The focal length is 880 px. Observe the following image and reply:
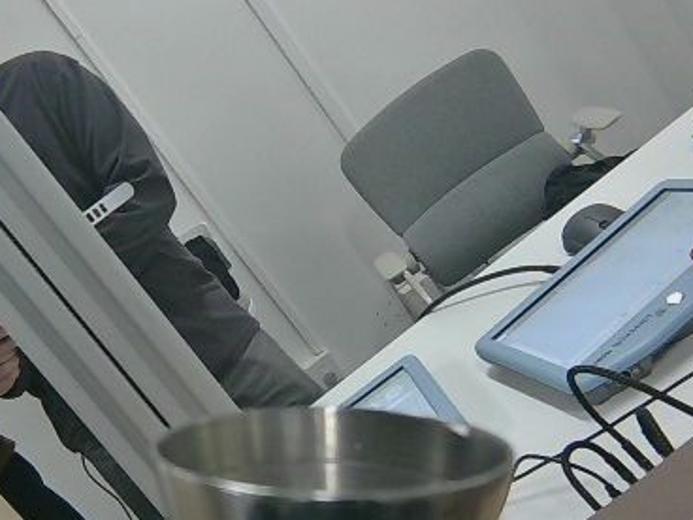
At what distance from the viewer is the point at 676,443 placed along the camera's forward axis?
2.283 ft

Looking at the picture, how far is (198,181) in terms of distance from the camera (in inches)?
91.58

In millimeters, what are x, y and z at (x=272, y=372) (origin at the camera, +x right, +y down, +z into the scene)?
(-125, 189, 1463)

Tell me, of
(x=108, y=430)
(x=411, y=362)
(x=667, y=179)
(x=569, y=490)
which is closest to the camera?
(x=108, y=430)

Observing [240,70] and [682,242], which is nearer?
[682,242]

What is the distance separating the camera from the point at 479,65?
2034mm

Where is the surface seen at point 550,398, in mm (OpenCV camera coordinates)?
(193, 132, 857)

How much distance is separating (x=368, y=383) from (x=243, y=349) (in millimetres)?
449

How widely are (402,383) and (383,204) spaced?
1.09 m

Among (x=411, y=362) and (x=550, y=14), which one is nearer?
(x=411, y=362)

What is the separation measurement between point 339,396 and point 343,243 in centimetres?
135.5

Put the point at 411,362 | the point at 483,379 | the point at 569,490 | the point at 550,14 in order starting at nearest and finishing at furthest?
the point at 569,490, the point at 483,379, the point at 411,362, the point at 550,14

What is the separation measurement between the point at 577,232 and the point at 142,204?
2.119 ft

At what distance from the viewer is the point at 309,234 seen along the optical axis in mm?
2426

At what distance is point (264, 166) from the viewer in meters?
2.37

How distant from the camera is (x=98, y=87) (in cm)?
139.9

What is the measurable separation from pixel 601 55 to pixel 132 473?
241.5cm

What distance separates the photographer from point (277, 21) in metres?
2.34

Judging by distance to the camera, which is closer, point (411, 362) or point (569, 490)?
point (569, 490)

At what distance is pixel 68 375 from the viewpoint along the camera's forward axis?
415mm

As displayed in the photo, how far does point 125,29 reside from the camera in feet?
7.35

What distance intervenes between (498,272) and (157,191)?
0.55m

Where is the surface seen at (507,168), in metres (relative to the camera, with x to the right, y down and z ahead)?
(0.365, -0.208, 2.065)
